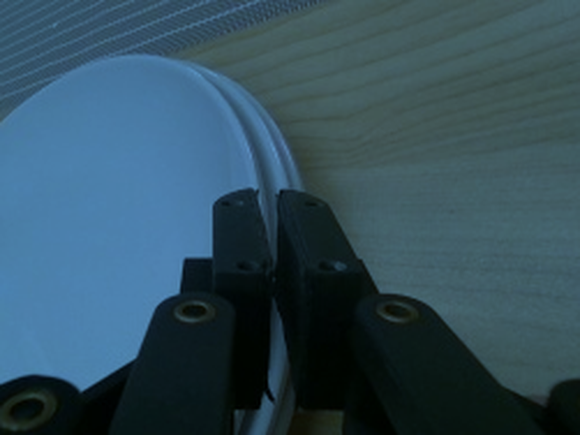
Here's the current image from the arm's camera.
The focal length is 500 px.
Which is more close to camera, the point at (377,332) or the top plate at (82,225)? The point at (377,332)
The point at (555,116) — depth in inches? 5 in
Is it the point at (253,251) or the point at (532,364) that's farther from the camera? The point at (532,364)
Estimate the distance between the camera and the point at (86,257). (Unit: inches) 7 in
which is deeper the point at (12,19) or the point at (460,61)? The point at (12,19)
